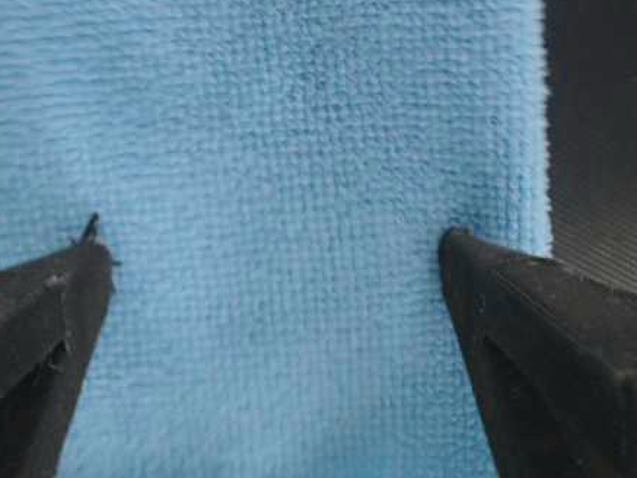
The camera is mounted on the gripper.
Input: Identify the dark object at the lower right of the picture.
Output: It is one of the gripper's fingers.
Input: Tell me the distance from the viewpoint to pixel (538,152).
Output: Approximately 16.2cm
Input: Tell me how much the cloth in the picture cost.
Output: Can't tell from the photo.
Input: Please tell me the depth of the blue towel at (283,92) as seen from the camera.
Output: Approximately 15.8cm
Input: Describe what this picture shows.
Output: A light blue, textured towel lies on a dark surface, with two dark gripper fingers reaching in from the lower left and lower right.
